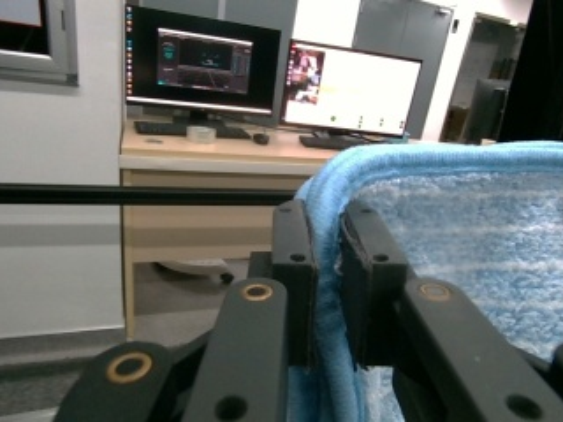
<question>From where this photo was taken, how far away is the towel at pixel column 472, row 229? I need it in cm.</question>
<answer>~12.5 centimeters.</answer>
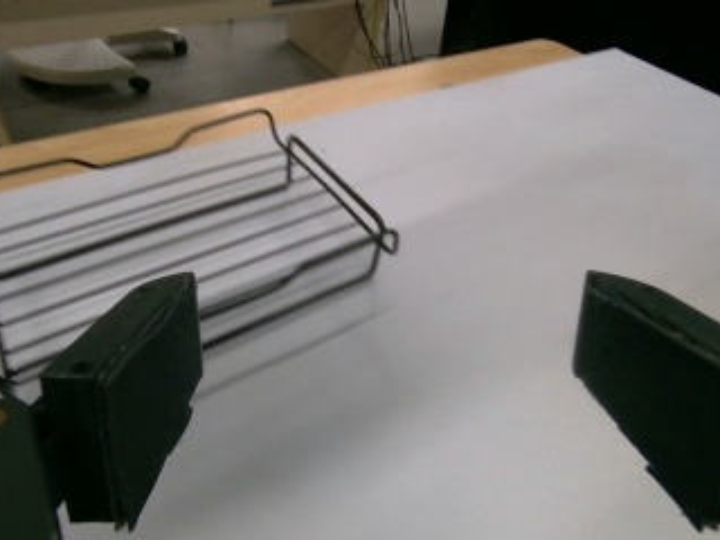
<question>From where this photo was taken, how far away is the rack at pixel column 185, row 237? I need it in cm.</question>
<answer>~31.2 centimeters.</answer>
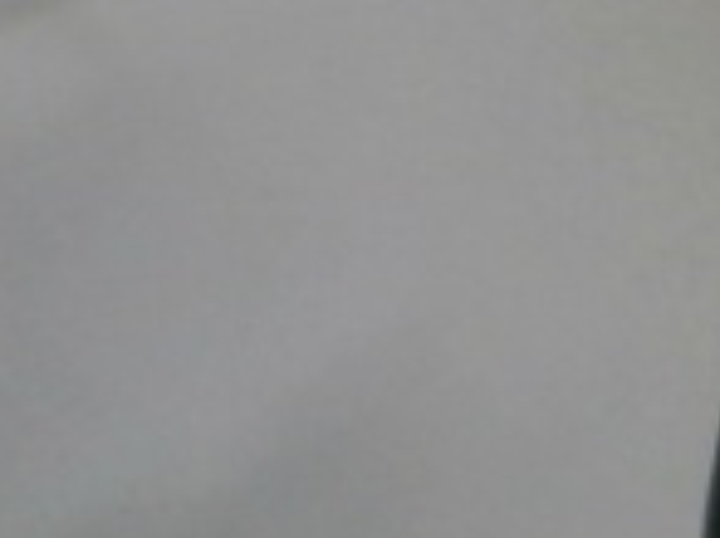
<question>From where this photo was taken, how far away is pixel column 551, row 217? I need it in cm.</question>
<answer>~19.1 centimeters.</answer>
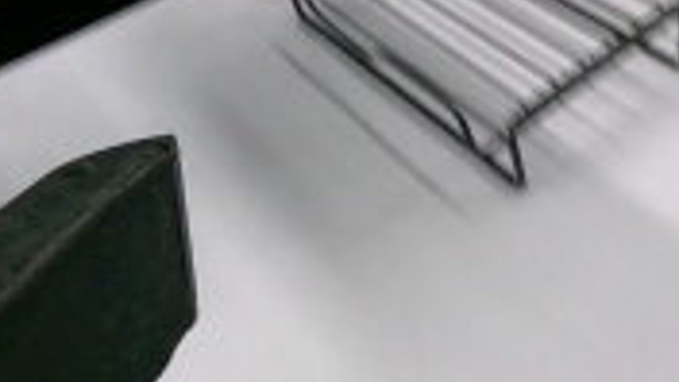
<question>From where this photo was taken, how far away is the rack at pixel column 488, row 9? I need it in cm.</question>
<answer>~44.9 centimeters.</answer>
